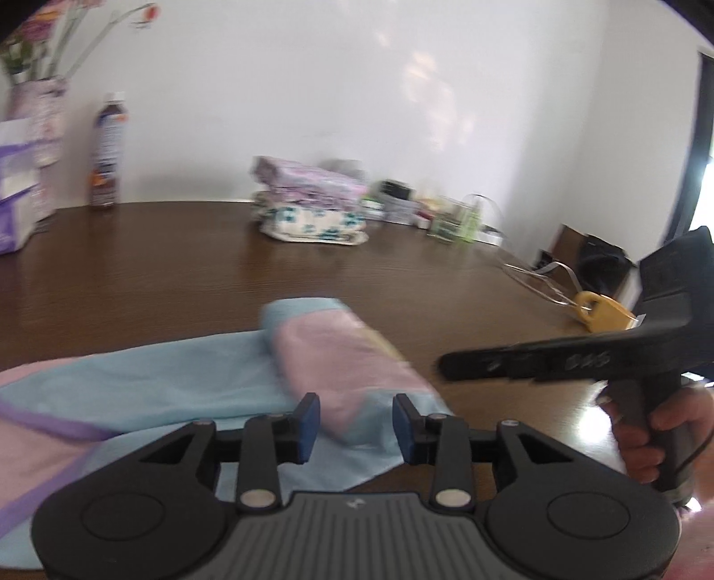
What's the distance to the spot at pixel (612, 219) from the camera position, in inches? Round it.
48 in
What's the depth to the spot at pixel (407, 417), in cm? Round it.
12 cm
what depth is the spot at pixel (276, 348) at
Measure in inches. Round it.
9 in
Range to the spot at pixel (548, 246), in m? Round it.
1.55 m
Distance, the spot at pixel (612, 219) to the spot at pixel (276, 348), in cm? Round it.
174 cm
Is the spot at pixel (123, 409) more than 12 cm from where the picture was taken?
Yes
